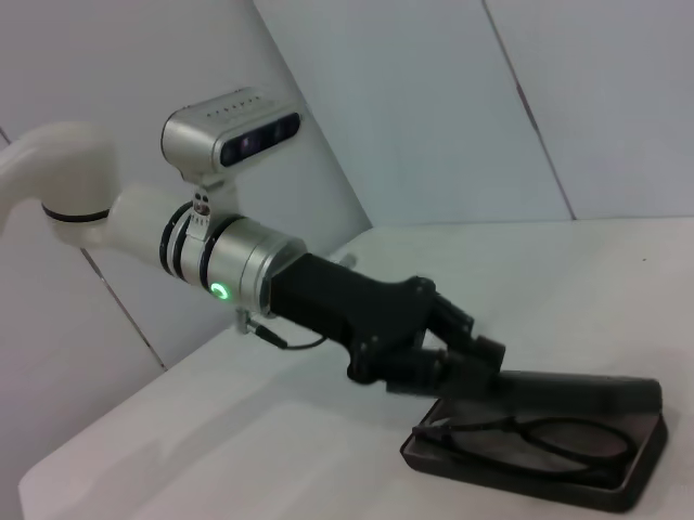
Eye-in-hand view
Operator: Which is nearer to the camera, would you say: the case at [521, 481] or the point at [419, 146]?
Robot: the case at [521, 481]
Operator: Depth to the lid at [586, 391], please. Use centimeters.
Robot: 38.4 centimeters
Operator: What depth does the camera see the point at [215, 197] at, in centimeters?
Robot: 41.6 centimeters
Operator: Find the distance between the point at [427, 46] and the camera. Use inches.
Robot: 26.9 inches
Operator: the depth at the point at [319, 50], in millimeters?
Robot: 819 millimeters
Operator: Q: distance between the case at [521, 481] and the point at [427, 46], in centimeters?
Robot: 45.8 centimeters
